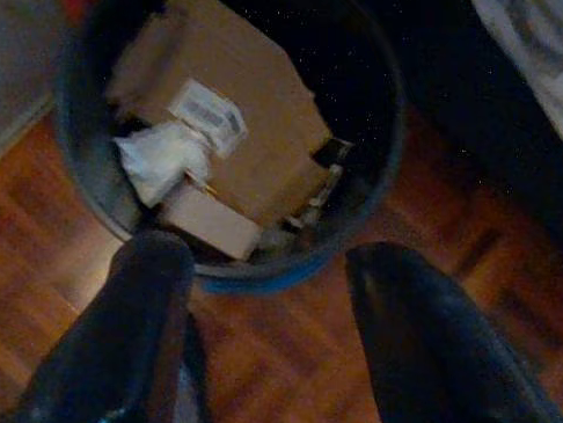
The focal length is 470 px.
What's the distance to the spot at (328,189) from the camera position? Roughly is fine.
around 496mm
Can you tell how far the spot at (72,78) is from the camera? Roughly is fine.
around 385mm
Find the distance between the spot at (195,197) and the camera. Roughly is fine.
around 439mm
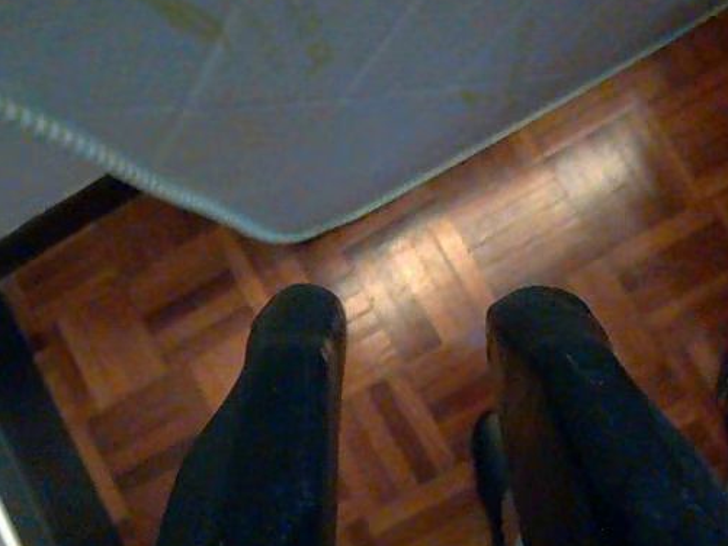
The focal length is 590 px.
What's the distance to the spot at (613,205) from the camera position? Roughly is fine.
around 643mm
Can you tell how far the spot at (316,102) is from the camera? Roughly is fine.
around 357mm
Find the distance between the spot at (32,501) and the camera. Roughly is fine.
around 629mm
